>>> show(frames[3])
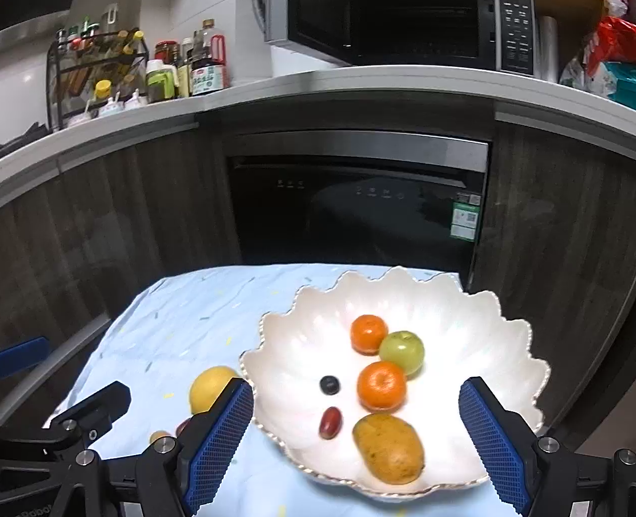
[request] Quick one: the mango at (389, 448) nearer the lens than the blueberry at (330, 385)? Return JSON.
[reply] {"estimate": true}
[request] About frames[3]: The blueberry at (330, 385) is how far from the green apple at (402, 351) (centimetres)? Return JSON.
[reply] {"estimate_cm": 8.1}
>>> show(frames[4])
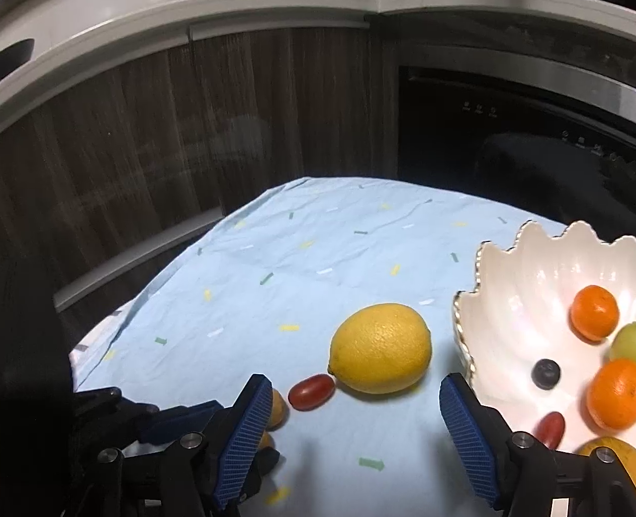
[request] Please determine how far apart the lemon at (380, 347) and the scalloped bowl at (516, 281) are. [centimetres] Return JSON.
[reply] {"estimate_cm": 12.1}
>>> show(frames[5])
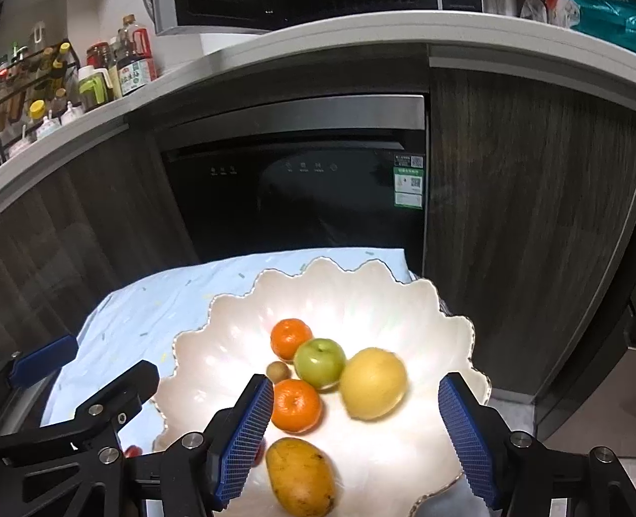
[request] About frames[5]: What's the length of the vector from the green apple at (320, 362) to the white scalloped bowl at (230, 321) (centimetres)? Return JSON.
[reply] {"estimate_cm": 11.9}
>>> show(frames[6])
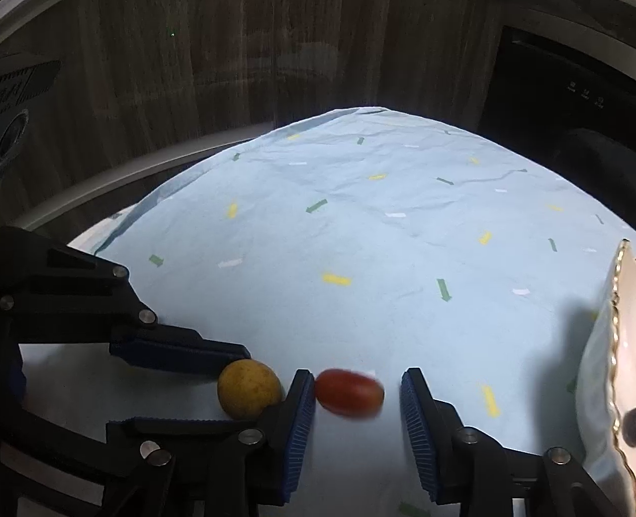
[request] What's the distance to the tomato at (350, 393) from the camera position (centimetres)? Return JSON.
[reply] {"estimate_cm": 11.2}
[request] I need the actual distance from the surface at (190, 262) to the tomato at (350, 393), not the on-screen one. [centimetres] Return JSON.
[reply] {"estimate_cm": 11.9}
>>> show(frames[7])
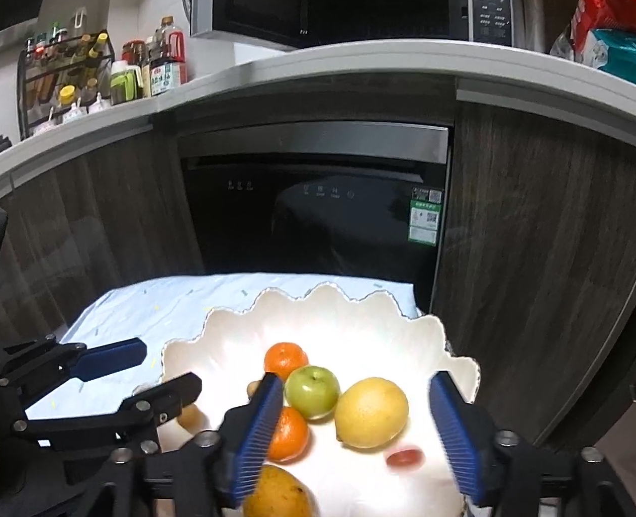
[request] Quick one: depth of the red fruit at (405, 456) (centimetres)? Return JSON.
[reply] {"estimate_cm": 19.7}
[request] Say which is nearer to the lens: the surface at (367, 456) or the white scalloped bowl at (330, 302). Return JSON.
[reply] {"estimate": "surface at (367, 456)"}
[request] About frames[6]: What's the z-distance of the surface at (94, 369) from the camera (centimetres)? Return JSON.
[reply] {"estimate_cm": 12.5}
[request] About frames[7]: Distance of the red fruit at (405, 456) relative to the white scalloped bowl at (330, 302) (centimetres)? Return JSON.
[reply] {"estimate_cm": 17.3}
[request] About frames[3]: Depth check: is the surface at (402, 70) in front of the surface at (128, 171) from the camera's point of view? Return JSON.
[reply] {"estimate": true}
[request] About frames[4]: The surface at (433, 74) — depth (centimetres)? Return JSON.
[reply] {"estimate_cm": 48.7}
